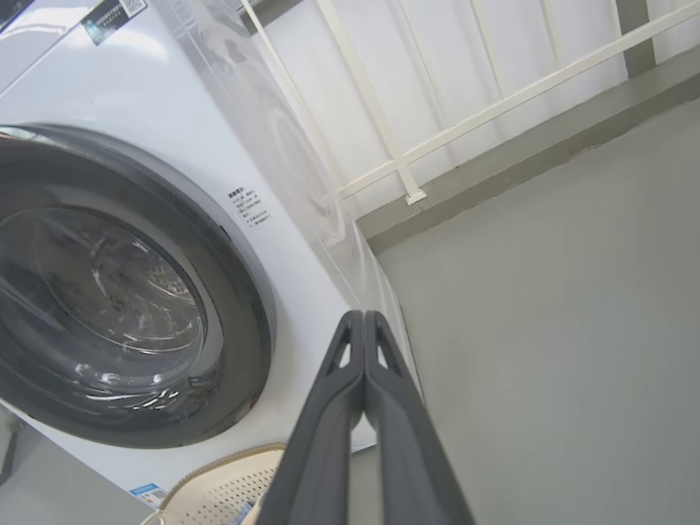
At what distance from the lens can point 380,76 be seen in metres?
1.112

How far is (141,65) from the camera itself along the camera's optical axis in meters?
0.335

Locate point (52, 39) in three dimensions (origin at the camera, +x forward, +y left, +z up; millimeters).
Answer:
(324, 281, 210)

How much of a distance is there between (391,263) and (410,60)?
2.063 feet

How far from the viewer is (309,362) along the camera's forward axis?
50.6cm

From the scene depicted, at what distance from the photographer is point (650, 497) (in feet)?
1.251

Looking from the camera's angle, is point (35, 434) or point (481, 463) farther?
point (35, 434)

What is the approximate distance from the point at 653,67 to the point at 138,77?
1532mm

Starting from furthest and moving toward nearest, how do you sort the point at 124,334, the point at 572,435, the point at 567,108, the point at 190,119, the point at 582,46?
the point at 567,108 > the point at 582,46 > the point at 124,334 > the point at 572,435 > the point at 190,119

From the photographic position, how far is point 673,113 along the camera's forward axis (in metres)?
0.979

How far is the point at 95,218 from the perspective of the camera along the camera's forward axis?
0.438 meters

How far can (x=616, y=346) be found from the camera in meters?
0.542

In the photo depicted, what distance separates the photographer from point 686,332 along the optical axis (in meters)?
0.499

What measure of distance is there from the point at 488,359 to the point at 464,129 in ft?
2.635

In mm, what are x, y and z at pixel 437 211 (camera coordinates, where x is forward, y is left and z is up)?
(1140, -277, 162)

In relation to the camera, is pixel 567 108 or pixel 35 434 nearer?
pixel 567 108

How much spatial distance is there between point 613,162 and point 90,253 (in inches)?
46.51

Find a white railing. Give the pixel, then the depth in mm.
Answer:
(477, 119), 1139 mm
